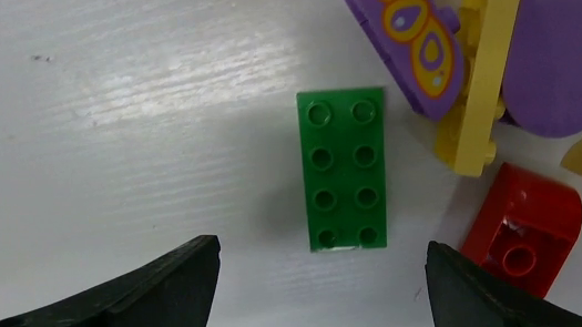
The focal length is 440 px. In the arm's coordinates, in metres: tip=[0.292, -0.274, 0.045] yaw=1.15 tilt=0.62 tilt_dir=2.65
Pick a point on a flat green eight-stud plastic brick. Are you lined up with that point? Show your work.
Flat green eight-stud plastic brick: at (340, 169)
Going straight down, the gripper lands at: (319, 227)
Error right in the image ~ 0.008 m
Error up in the image ~ 0.023 m
Image right, in the arm's axes = (cos(yaw), sin(yaw)) = (cos(1.15), sin(1.15)) = (0.408, 0.913)
Image up, in the arm's axes = (-sin(yaw), cos(yaw)) = (-0.913, 0.408)
Move = error right * image right + error up * image up = 0.008 * (0.408, 0.913) + 0.023 * (-0.913, 0.408) = (-0.018, 0.017) m
New position = tip + move = (0.292, -0.274) + (-0.018, 0.017) = (0.274, -0.257) m
Distance to move = sqrt((-0.018)**2 + 0.017**2) = 0.025 m
Lined up (within 0.02 m)? 0.025 >= 0.02, so no
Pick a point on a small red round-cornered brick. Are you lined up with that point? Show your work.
Small red round-cornered brick: at (522, 231)
Going straight down, the gripper lands at: (319, 227)
Error right in the image ~ 0.077 m
Error up in the image ~ 0.002 m
Image right, in the arm's axes = (cos(yaw), sin(yaw)) = (cos(1.15), sin(1.15)) = (0.408, 0.913)
Image up, in the arm's axes = (-sin(yaw), cos(yaw)) = (-0.913, 0.408)
Move = error right * image right + error up * image up = 0.077 * (0.408, 0.913) + 0.002 * (-0.913, 0.408) = (0.030, 0.071) m
New position = tip + move = (0.292, -0.274) + (0.030, 0.071) = (0.322, -0.203) m
Distance to move = sqrt(0.030**2 + 0.071**2) = 0.077 m
Lined up (within 0.02 m)? 0.077 >= 0.02, so no
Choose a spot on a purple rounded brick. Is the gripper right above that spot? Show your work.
Purple rounded brick: at (575, 31)
Going straight down, the gripper lands at: (319, 227)
Error right in the image ~ 0.079 m
Error up in the image ~ 0.070 m
Image right, in the arm's axes = (cos(yaw), sin(yaw)) = (cos(1.15), sin(1.15)) = (0.408, 0.913)
Image up, in the arm's axes = (-sin(yaw), cos(yaw)) = (-0.913, 0.408)
Move = error right * image right + error up * image up = 0.079 * (0.408, 0.913) + 0.070 * (-0.913, 0.408) = (-0.032, 0.101) m
New position = tip + move = (0.292, -0.274) + (-0.032, 0.101) = (0.260, -0.173) m
Distance to move = sqrt((-0.032)**2 + 0.101**2) = 0.106 m
Lined up (within 0.02 m)? 0.106 >= 0.02, so no
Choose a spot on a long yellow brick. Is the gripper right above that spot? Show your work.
Long yellow brick: at (487, 64)
Going straight down, the gripper lands at: (319, 227)
Error right in the image ~ 0.053 m
Error up in the image ~ 0.061 m
Image right, in the arm's axes = (cos(yaw), sin(yaw)) = (cos(1.15), sin(1.15)) = (0.408, 0.913)
Image up, in the arm's axes = (-sin(yaw), cos(yaw)) = (-0.913, 0.408)
Move = error right * image right + error up * image up = 0.053 * (0.408, 0.913) + 0.061 * (-0.913, 0.408) = (-0.034, 0.073) m
New position = tip + move = (0.292, -0.274) + (-0.034, 0.073) = (0.258, -0.201) m
Distance to move = sqrt((-0.034)**2 + 0.073**2) = 0.081 m
Lined up (within 0.02 m)? 0.081 >= 0.02, so no
